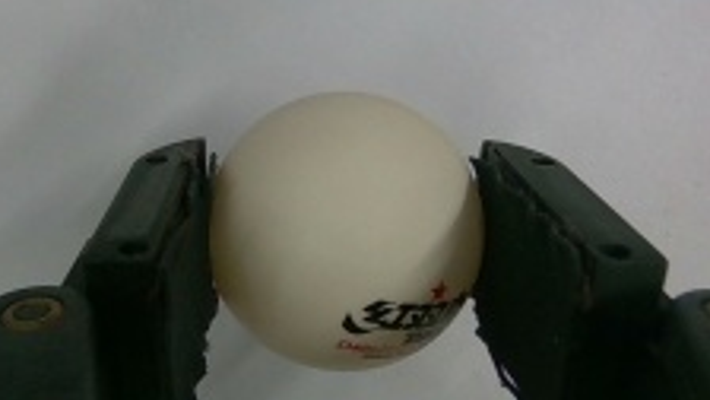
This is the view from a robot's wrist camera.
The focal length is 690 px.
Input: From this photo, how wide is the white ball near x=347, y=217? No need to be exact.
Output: ~0.03 m
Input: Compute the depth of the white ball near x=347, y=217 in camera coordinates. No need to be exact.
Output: ~0.08 m
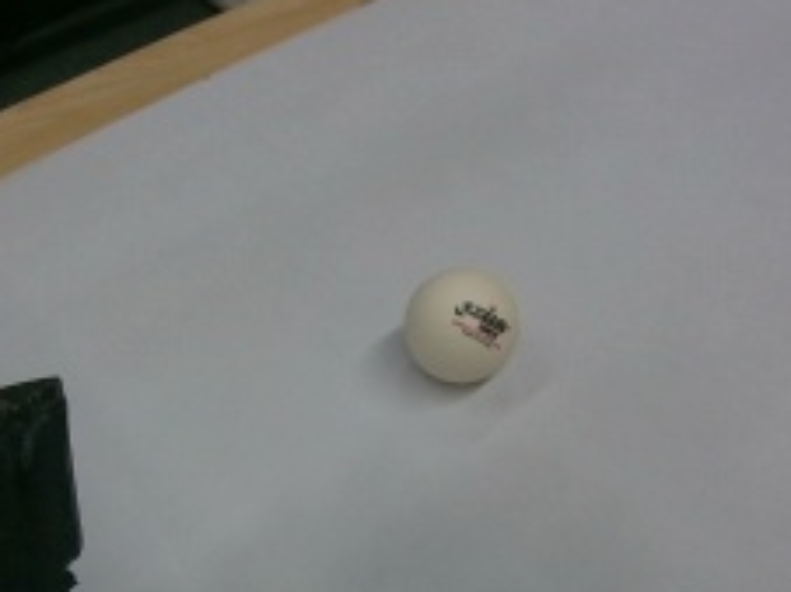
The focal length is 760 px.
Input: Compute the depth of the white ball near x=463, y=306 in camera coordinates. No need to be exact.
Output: ~0.25 m
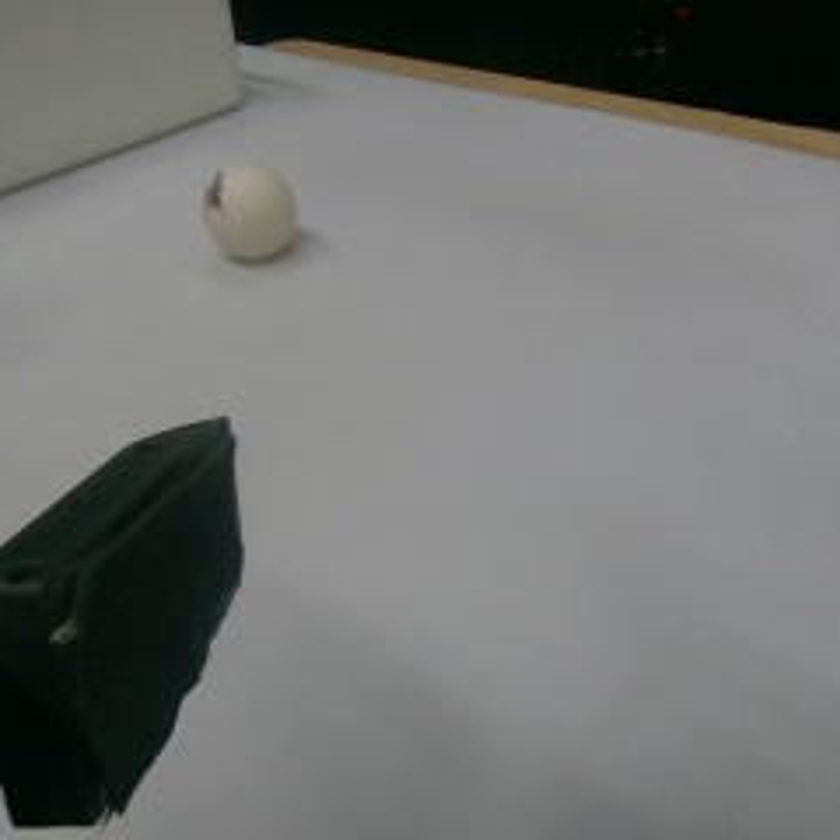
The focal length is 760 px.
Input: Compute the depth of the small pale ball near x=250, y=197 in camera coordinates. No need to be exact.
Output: ~0.31 m
